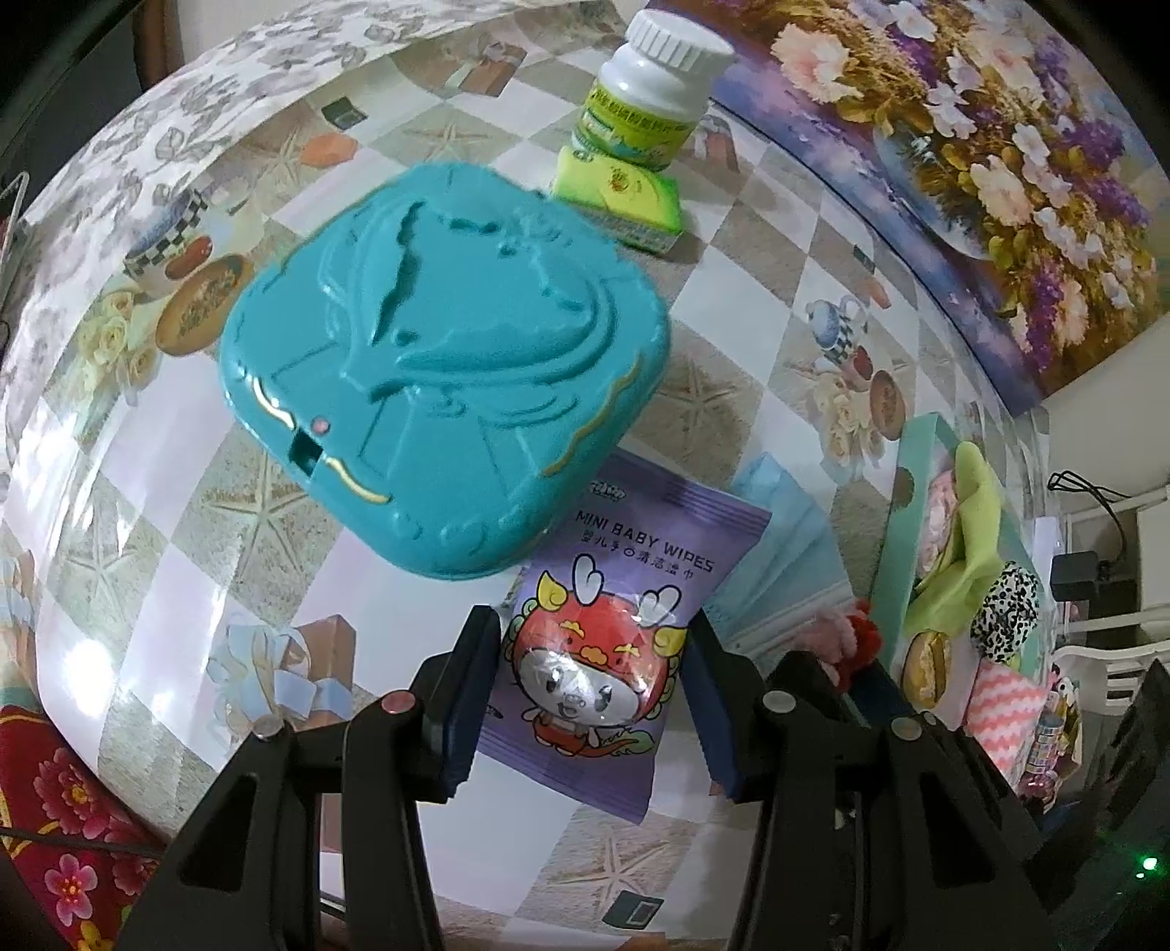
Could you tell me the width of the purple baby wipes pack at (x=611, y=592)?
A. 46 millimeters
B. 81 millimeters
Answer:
A
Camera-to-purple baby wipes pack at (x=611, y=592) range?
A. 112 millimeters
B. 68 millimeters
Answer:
A
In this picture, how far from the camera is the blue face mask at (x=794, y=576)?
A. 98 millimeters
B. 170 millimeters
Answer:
B
